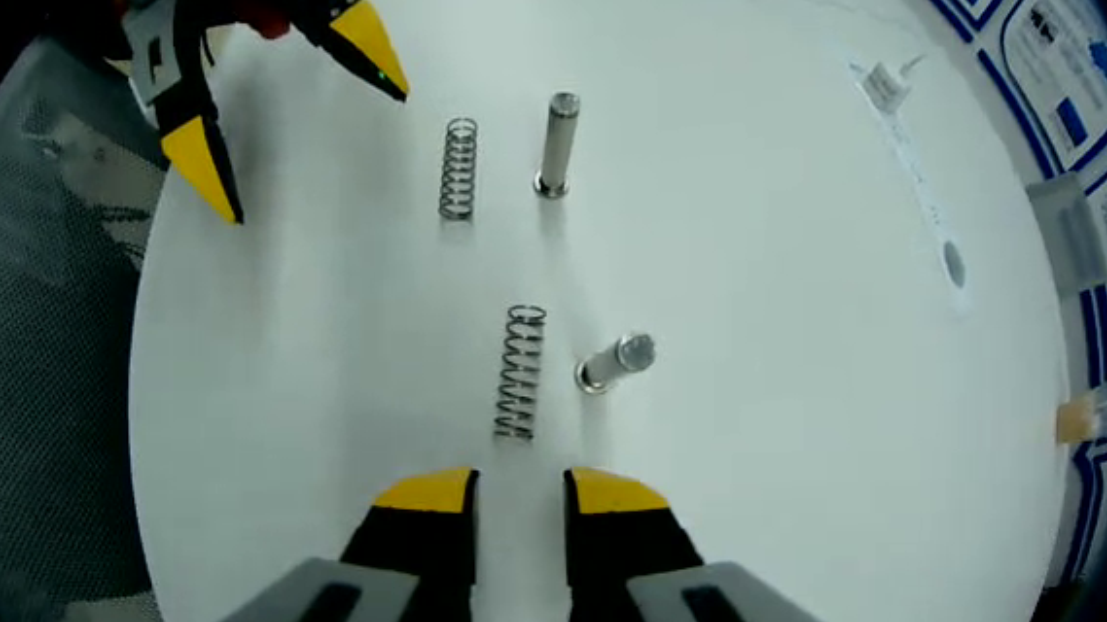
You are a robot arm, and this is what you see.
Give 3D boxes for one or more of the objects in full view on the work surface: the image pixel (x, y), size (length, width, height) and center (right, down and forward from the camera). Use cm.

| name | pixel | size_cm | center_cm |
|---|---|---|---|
| silver metal pin | [633, 352] | [1.3, 1.2, 5.8] | [1.9, 2.0, 14.0] |
| silver metal pin | [551, 181] | [1.2, 1.1, 5.8] | [0.2, -6.6, 16.2] |

